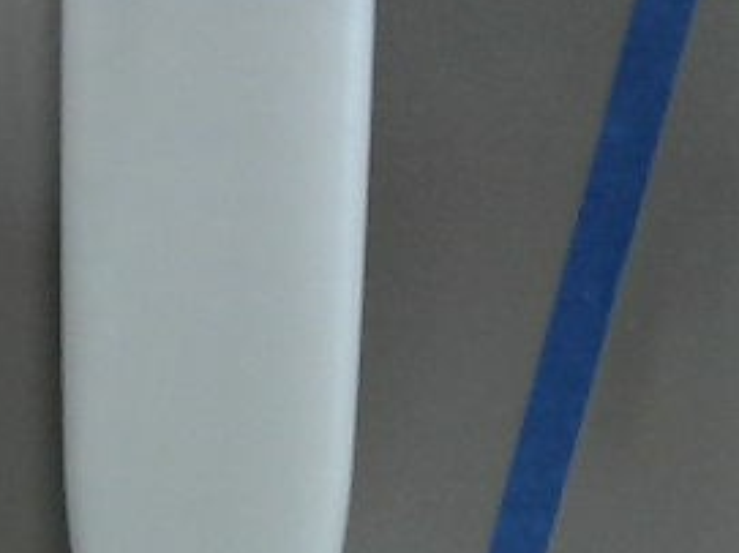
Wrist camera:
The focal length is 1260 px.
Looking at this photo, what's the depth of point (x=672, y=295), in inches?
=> 8.8 inches
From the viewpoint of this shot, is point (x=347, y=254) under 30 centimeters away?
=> yes
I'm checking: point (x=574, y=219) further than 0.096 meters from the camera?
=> yes
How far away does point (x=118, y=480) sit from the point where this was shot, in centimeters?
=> 15.9 centimeters
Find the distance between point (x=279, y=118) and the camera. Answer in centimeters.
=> 15.5 centimeters
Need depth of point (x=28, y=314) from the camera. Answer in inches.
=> 8.2 inches
